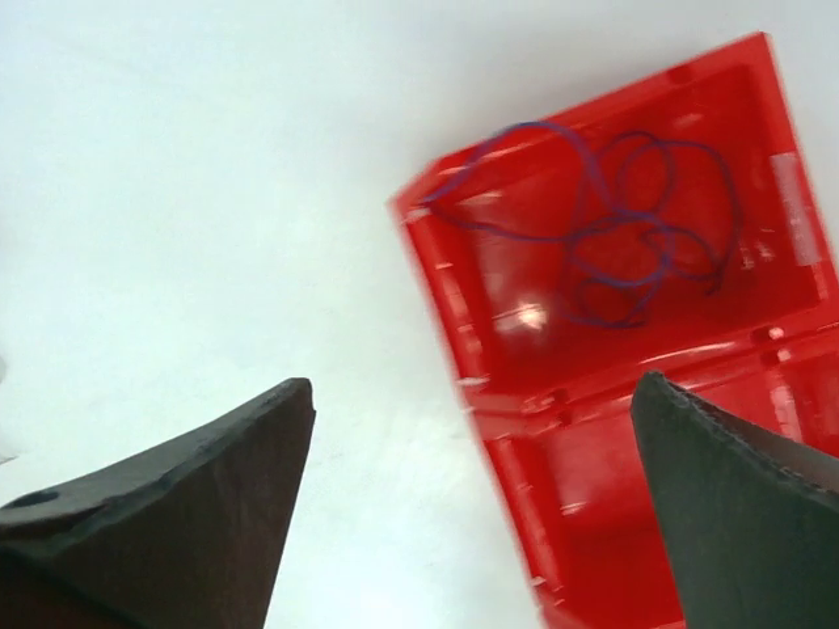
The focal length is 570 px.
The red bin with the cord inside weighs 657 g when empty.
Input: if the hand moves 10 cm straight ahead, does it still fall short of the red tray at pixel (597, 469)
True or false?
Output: False
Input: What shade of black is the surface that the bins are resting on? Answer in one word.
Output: White
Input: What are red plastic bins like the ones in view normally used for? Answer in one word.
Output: Storage
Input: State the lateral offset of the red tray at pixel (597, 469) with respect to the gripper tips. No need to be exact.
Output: 7 cm right
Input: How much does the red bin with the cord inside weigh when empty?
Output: It weighs 657 g when empty.
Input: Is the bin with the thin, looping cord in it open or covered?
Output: The bin is open at the top.
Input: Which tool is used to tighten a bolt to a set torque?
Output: A torque wrench
